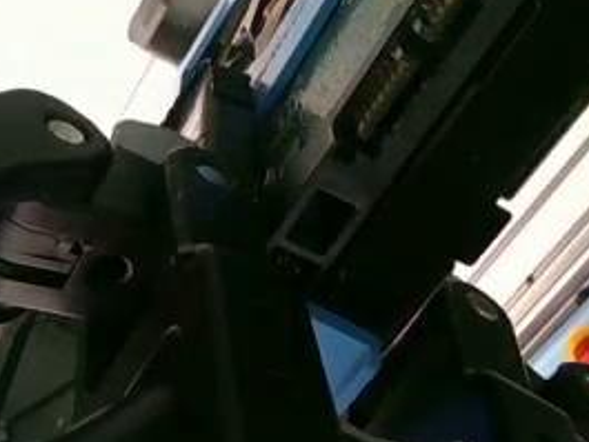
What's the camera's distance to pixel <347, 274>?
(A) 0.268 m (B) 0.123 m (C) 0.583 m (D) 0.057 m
B

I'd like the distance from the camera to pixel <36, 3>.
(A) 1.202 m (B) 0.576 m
B

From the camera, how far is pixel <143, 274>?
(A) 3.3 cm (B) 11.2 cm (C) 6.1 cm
B

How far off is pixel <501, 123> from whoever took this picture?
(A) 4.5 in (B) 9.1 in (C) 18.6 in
A

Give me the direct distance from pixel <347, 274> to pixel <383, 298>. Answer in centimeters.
0.7 cm

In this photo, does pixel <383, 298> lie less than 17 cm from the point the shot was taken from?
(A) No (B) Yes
B

